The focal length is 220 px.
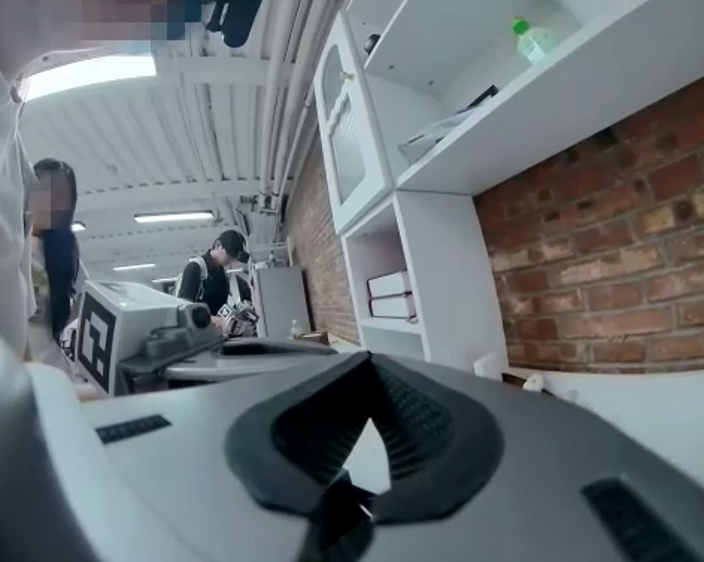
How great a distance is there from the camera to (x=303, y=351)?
0.510ft

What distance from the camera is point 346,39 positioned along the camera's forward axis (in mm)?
389

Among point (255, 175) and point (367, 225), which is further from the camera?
point (255, 175)

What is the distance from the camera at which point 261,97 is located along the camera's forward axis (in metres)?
1.606

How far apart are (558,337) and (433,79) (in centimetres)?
71.2

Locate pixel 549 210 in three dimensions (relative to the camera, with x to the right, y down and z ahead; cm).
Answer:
(42.5, -13.8, 36.5)

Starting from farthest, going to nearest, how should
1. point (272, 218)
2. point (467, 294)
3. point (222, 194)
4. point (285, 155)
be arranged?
1. point (272, 218)
2. point (222, 194)
3. point (285, 155)
4. point (467, 294)

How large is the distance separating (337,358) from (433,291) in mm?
308

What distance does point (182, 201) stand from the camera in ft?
9.577

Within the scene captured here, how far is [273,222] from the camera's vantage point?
3687 millimetres

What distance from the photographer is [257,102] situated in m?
1.648

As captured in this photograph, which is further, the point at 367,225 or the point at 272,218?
the point at 272,218

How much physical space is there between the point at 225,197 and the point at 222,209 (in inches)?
8.14

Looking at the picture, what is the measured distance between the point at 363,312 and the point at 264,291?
2.133 meters

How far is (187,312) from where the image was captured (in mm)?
159

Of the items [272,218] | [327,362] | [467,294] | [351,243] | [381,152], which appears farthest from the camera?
[272,218]

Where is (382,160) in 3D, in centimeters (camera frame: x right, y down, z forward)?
(5.4, -22.2, 37.4)

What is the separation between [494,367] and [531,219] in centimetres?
33.6

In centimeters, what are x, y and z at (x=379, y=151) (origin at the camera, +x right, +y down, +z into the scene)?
(4.9, -24.1, 37.3)

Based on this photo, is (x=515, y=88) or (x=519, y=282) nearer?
(x=515, y=88)

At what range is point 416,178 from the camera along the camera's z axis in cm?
34.3

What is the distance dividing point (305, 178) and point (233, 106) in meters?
1.028

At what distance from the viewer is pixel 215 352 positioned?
0.152 m
